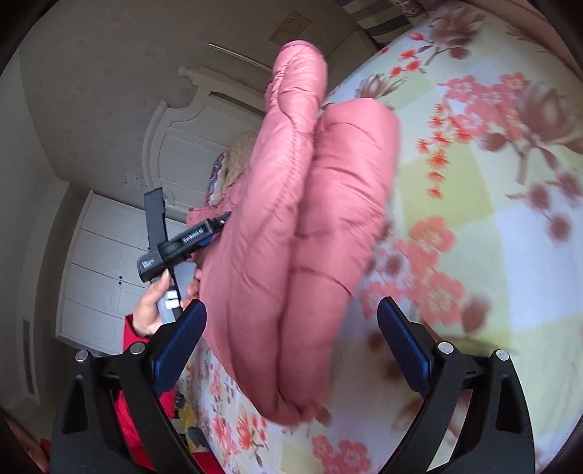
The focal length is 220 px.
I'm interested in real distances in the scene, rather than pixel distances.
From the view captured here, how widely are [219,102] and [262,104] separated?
0.223m

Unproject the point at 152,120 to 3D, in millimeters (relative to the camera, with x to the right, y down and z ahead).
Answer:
(-836, -714, 1002)

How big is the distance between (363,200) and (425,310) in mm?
70

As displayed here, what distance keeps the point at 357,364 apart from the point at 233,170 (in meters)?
1.102

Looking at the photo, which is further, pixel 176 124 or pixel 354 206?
pixel 176 124

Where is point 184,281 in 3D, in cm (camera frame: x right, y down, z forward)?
(-15.6, 5.8, 29.4)

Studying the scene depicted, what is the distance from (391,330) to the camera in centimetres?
8.9

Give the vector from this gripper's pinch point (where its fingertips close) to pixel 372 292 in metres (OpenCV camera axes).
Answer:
(0.049, -0.005, 0.002)

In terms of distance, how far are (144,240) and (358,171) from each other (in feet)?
8.720

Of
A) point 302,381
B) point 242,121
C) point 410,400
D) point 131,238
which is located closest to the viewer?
point 410,400

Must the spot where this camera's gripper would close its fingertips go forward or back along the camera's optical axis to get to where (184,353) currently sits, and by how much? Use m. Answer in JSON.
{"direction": "back", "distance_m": 0.050}

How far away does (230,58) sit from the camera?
29.10 inches

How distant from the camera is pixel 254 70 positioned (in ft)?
2.633

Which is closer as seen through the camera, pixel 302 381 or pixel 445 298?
pixel 445 298

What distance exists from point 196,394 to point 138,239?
2286 mm

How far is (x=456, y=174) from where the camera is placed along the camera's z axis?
9.7 cm

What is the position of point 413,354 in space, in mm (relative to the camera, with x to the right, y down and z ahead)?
(45, 42, 67)

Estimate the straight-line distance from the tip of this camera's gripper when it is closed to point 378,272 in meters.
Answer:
0.055

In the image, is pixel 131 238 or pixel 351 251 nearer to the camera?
pixel 351 251

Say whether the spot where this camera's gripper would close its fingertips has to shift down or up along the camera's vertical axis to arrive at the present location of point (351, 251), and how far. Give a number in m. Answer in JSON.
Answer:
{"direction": "up", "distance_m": 0.031}

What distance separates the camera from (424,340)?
0.228ft

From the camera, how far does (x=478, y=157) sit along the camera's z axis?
85 mm

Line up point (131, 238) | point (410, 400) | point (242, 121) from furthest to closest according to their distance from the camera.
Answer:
point (131, 238), point (242, 121), point (410, 400)

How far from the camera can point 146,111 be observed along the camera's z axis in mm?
978

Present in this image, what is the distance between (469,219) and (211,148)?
1449 mm

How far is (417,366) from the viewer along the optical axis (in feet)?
0.205

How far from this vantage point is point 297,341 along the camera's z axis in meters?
0.121
